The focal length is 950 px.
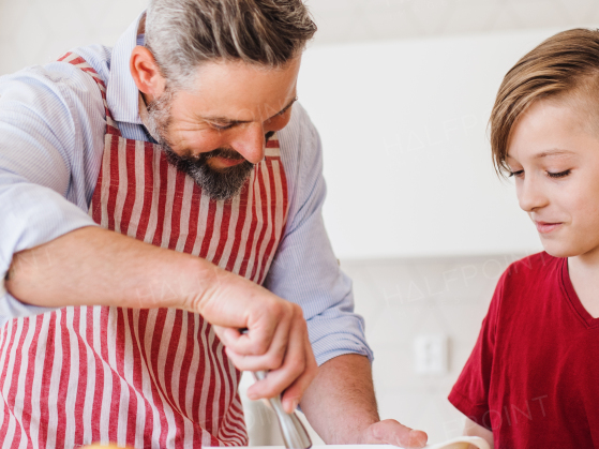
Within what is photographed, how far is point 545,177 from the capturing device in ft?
4.07

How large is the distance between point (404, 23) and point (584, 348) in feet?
6.13

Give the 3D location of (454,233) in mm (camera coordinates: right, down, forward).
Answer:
(408, 22, 2463)

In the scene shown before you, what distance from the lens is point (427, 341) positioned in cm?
276

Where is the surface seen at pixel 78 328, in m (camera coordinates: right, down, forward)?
(-0.28, 0.13, 1.25)

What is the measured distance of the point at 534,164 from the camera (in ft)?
4.09

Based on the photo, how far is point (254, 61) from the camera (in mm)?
1116

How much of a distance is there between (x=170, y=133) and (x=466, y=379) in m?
0.55

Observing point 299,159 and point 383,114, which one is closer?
point 299,159

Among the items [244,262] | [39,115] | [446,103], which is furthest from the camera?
[446,103]

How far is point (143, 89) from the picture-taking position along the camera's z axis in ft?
3.99

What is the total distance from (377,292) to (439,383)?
324 millimetres

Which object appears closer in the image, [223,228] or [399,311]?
[223,228]

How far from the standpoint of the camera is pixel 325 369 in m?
1.29

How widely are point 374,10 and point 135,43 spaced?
183 centimetres

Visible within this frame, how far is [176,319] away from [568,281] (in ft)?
1.79

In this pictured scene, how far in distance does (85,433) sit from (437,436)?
1.65 m

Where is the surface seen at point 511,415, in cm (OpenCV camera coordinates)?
(29, 26, 127)

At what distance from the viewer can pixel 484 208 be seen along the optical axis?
2449 millimetres

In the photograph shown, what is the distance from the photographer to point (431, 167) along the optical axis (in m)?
2.49

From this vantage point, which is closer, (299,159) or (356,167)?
(299,159)

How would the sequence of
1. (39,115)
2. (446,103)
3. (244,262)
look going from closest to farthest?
(39,115) < (244,262) < (446,103)

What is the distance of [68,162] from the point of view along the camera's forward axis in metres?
1.18
